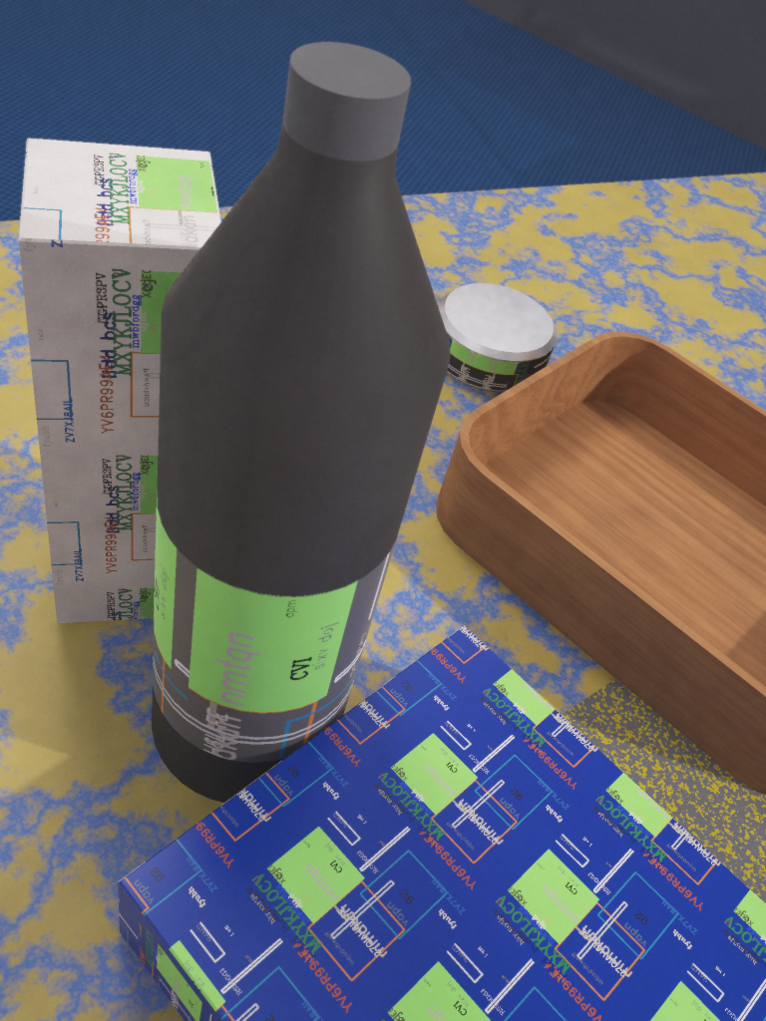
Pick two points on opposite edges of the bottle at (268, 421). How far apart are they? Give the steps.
True size ~ 8.4 cm
Edges: (158, 419), (430, 426)
Apparent size = sqrt((430 - 158)**2 + (426 - 419)**2) = 272 px
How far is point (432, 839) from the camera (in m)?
0.381
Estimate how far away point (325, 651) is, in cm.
35.5
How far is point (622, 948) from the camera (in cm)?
36.6
